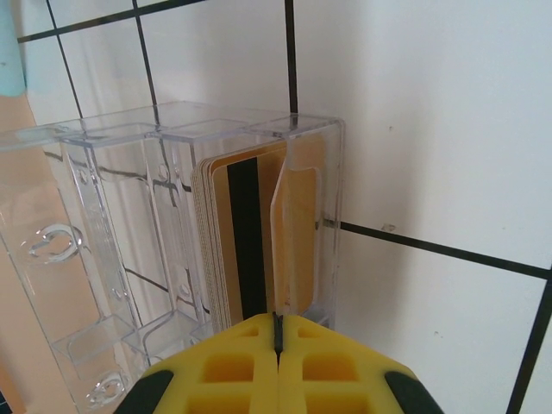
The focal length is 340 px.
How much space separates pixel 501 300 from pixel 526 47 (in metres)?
0.09

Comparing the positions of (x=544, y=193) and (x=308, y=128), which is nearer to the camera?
(x=544, y=193)

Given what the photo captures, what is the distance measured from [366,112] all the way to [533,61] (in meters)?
0.05

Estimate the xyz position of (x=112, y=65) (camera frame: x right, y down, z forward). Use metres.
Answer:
(-0.103, -0.091, 0.214)

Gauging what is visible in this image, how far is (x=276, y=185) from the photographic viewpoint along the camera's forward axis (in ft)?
0.38

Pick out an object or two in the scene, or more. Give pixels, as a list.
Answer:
- clear box [113,260]

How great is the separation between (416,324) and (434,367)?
2.3cm

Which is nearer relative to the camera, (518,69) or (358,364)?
(358,364)

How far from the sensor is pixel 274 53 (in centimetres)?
14.2

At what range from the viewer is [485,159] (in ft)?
0.36

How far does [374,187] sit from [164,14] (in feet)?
0.45

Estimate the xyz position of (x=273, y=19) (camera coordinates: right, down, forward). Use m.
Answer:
(0.000, -0.077, 0.137)

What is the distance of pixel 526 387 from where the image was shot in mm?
130

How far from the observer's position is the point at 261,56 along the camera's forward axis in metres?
0.15

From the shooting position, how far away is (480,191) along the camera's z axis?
0.375 feet

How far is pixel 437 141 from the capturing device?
117mm

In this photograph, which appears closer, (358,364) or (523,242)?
(358,364)

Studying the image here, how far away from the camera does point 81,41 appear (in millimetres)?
226
